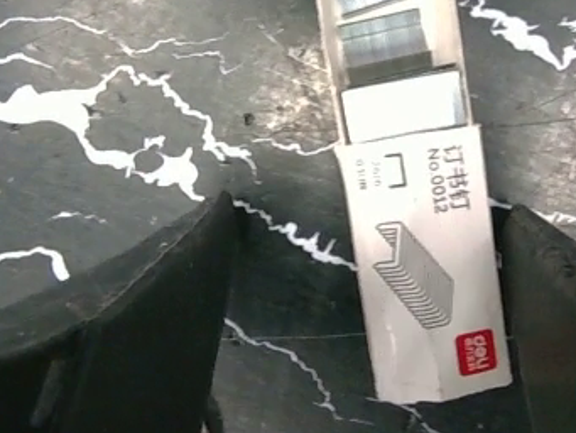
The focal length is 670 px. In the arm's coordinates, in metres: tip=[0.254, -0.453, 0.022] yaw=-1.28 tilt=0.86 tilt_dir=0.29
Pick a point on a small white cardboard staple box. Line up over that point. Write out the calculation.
Small white cardboard staple box: at (409, 151)
Going straight down, the gripper lands at: (364, 218)
Gap right in the image ≈ 0.010 m
Gap up in the image ≈ 0.015 m
Image right, in the arm's axes = (cos(yaw), sin(yaw)) = (cos(-1.28), sin(-1.28)) = (0.287, -0.958)
Image up, in the arm's axes = (-sin(yaw), cos(yaw)) = (0.958, 0.287)
Move = gap right · image right + gap up · image up = 0.010 · (0.287, -0.958) + 0.015 · (0.958, 0.287) = (0.017, -0.005) m
Target = tip + move = (0.254, -0.453) + (0.017, -0.005) = (0.271, -0.458) m
Distance to move = √(0.017² + (-0.005)²) = 0.018 m
Lined up before the move (within 0.02 m)? 0.018 < 0.02, so yes
